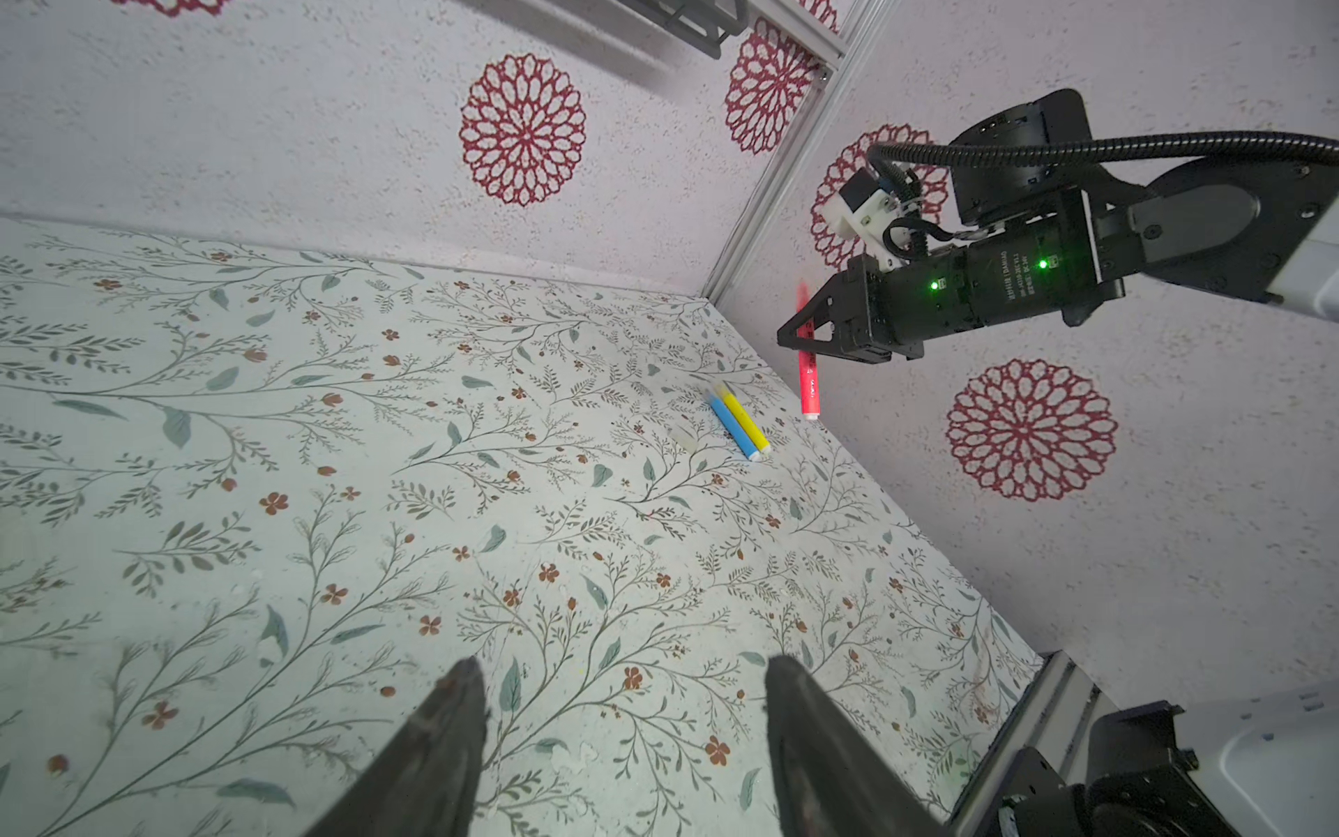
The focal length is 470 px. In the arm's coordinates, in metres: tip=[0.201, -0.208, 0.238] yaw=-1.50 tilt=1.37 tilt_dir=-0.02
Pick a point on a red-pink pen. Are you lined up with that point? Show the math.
Red-pink pen: pixel (806, 373)
Spot straight below the gripper: below the picture
Error right in the picture ≈ 0.213 m
Error up in the picture ≈ 0.317 m
Picture right, in the arm's axes = (cos(yaw), sin(yaw)) = (cos(-1.50), sin(-1.50)) = (0.071, -0.997)
Picture up, in the arm's axes = (-sin(yaw), cos(yaw)) = (0.997, 0.071)
Move = error right · picture right + error up · picture up = 0.213 · (0.071, -0.997) + 0.317 · (0.997, 0.071) = (0.331, -0.190) m
Target = tip + move = (0.201, -0.208) + (0.331, -0.190) = (0.532, -0.398) m
Distance to move = √(0.331² + (-0.190)²) = 0.382 m
Lined up (within 0.02 m)? 0.382 ≥ 0.02, so no
